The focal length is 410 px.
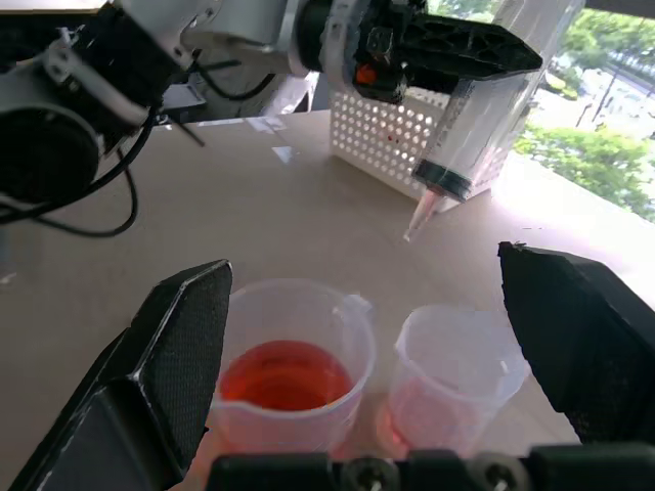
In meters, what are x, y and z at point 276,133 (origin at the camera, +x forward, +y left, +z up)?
(0.682, 0.082, 0.194)

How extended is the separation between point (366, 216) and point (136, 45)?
33.4 centimetres

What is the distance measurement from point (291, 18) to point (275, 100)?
672mm

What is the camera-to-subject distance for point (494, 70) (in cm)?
17.5

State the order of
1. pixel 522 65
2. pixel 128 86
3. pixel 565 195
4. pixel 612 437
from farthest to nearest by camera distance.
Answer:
1. pixel 565 195
2. pixel 128 86
3. pixel 522 65
4. pixel 612 437

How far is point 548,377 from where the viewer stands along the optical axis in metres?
0.079

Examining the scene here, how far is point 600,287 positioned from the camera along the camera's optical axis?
6.9 cm

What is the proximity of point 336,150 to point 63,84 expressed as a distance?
429 millimetres

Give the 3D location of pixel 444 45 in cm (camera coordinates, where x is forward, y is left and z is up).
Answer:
(17.8, -5.4, 9.1)

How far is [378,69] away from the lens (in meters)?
0.195

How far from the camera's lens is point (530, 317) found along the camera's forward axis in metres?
0.086

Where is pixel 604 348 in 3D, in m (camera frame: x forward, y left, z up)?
(0.065, -0.046, -0.017)

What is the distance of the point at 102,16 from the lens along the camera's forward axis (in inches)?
8.66

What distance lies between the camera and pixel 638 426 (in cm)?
6.3

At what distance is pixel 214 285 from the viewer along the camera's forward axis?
9.1 cm

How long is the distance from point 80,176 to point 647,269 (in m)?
0.618

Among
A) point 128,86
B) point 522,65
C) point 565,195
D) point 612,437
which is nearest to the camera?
point 612,437

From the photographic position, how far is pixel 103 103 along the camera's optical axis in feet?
0.761

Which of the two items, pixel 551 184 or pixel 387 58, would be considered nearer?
pixel 387 58

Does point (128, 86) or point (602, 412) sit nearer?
point (602, 412)

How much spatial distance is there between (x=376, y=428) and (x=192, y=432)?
0.728ft

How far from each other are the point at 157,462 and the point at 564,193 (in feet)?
2.373
